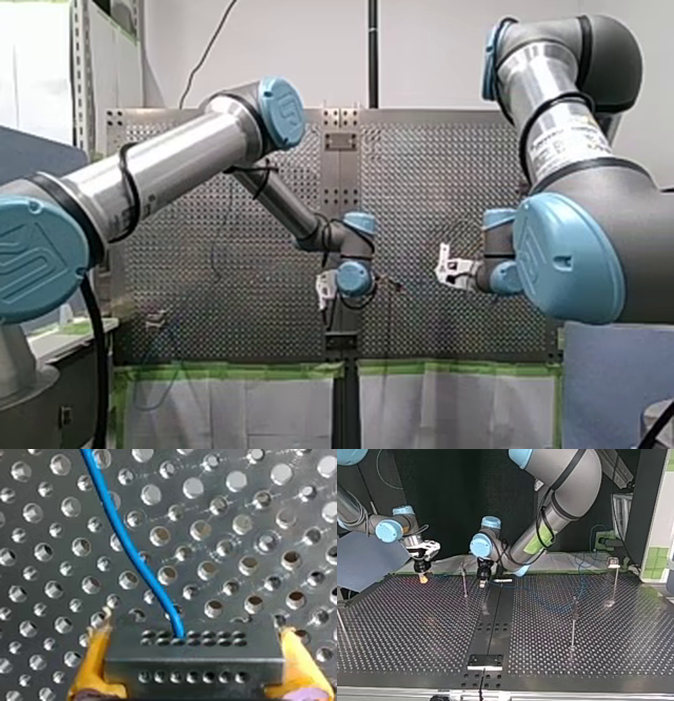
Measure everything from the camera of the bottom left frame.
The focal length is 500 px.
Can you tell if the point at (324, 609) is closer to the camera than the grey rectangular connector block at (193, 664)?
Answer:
No.
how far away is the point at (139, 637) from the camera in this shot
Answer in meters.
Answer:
0.120 meters.
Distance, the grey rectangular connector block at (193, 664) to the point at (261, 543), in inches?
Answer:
5.1 inches.
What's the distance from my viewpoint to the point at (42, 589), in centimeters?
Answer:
25.8 centimeters.
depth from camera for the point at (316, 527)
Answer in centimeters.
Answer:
22.3 centimeters.
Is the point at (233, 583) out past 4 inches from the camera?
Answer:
Yes.
